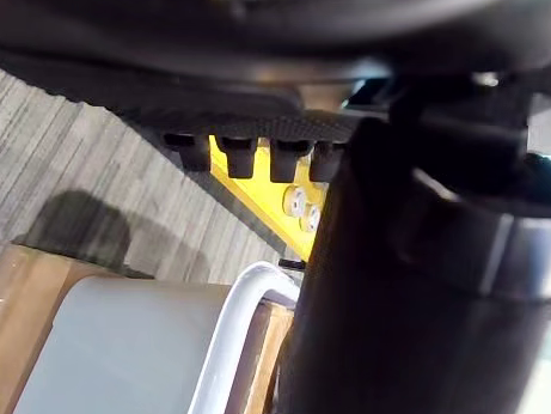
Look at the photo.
Could you tell me how far apart the point at (213,366) and the point at (464,73) really are? In centimetres, please. Roughly is fine.
33 centimeters

Could you tell me how far apart the point at (7,263) and the point at (159,62) really are? In centimetres, please. Roughly is fine.
71 centimeters

Could you tell me how far apart the point at (42,361) and the point at (170,182) really are? In centimetres, please. Roughly is fine.
50 centimeters

Is distance camera to the point at (213,366) smaller than 20 centimeters?
no

Of the point at (159,62) and the point at (62,184), which one is farther from the camera?
the point at (62,184)

Give me the range from the camera to the point at (170,182). In centimetres, please. Roughly is fine.
91 centimeters

Is the point at (464,73) more in the foreground than the point at (7,263)?
yes

For this image, determine the depth of the point at (42,361). In centimetres, please. Roughly is fine.
49 centimeters

